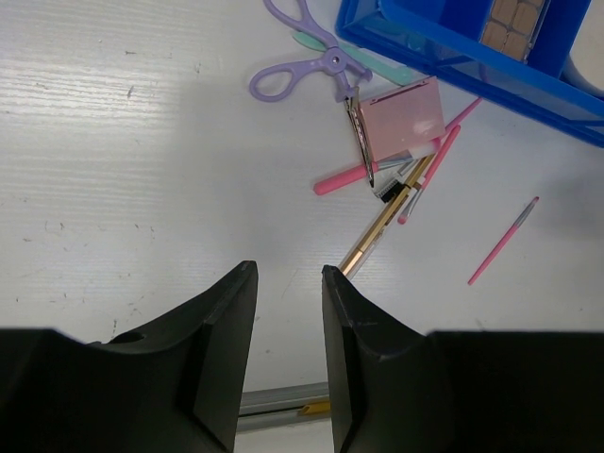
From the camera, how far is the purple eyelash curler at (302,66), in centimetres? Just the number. 28.4
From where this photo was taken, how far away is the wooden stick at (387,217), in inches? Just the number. 13.6
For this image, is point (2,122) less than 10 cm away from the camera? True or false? False
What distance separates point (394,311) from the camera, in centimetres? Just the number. 38.7
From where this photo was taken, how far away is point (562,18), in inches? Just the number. 11.2
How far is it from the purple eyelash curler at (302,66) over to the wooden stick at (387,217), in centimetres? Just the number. 15.2
